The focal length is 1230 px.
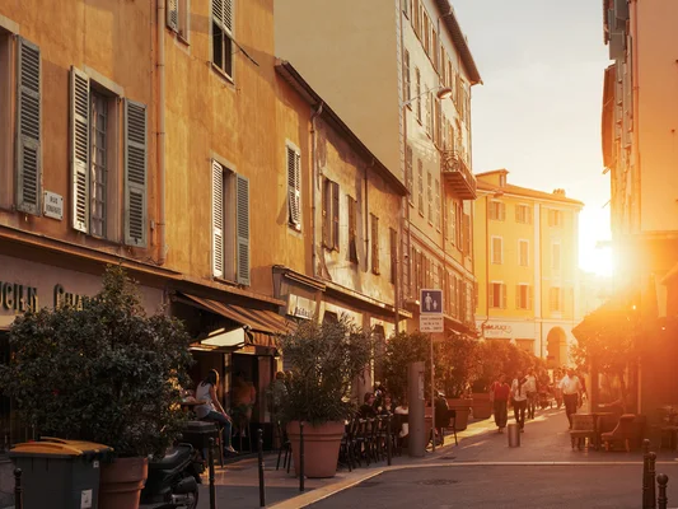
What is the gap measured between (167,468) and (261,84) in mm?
13853

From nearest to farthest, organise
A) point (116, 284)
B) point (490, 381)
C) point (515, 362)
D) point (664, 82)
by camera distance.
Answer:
point (116, 284) → point (664, 82) → point (490, 381) → point (515, 362)

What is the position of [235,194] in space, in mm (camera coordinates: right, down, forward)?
(-1920, -1126, 22981)

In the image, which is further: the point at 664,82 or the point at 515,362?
the point at 515,362

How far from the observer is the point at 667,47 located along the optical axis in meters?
29.3

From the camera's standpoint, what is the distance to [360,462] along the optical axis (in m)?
21.2

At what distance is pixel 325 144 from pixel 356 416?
35.0 ft

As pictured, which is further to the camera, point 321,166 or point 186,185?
point 321,166

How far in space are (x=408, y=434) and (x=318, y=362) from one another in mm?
5765

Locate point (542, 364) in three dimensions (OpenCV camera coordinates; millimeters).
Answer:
(12214, 6604, 74199)

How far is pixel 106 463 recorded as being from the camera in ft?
36.9

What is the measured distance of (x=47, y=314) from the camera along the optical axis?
39.0 ft

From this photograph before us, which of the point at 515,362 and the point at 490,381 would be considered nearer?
the point at 490,381

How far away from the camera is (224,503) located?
48.6ft

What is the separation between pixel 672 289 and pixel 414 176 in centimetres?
1631

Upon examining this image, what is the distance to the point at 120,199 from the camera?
17.4 metres

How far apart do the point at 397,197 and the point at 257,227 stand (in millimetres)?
15910

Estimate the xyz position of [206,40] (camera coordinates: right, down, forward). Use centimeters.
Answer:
(-231, -374, 2152)

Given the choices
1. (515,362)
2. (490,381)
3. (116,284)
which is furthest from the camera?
(515,362)

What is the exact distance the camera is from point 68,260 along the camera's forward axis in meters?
15.4

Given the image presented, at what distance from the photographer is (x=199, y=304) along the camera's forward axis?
19.7 m

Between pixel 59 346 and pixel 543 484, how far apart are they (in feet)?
27.9

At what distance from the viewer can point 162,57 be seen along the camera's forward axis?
18862mm
